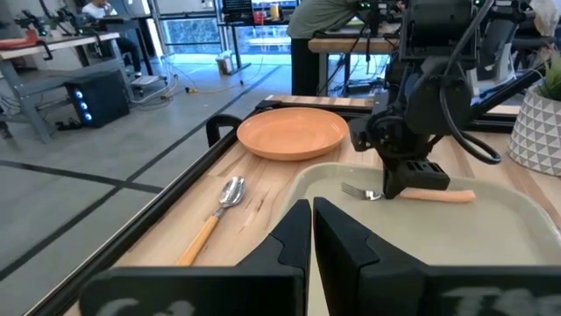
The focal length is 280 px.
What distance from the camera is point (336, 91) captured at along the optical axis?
275.9 cm

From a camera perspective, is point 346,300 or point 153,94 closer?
point 346,300

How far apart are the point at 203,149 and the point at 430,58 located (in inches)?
93.14

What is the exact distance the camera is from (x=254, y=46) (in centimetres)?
485.5

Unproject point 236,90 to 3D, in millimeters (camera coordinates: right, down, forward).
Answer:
(-651, -968, 3934)

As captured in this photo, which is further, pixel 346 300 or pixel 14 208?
pixel 14 208

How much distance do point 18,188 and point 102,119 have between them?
121.4cm

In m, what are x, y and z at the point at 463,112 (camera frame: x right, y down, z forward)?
(0.180, -0.048, 0.282)

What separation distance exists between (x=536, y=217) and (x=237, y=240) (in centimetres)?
41.1

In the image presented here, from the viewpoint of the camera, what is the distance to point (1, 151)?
9.068ft

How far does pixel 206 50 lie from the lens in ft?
16.683

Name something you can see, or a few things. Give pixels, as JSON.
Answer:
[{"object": "fork", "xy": [429, 195]}]

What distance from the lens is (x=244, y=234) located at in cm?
41.5

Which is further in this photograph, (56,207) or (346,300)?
(56,207)

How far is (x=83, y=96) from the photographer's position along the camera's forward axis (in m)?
2.949

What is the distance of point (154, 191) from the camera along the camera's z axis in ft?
6.573

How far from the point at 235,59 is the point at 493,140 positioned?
185.67 inches

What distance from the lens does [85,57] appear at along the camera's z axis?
133.14 inches
